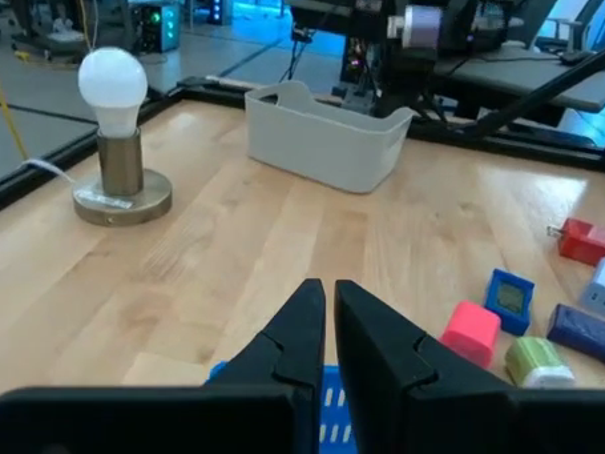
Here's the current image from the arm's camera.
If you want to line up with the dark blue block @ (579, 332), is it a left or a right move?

Right

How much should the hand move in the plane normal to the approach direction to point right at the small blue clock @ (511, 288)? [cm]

18.6 cm to the right and 13.1 cm down

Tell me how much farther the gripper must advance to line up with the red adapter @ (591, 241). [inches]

12.3 in

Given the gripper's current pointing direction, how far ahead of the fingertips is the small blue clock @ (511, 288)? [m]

0.238 m

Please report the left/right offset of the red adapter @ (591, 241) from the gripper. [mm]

302 mm to the right

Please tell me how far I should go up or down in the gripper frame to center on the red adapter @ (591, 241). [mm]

117 mm down

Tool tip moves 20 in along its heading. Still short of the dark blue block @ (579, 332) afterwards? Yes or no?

No

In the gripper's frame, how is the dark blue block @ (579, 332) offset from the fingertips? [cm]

21.4 cm to the right, 13.9 cm down and 18.4 cm forward

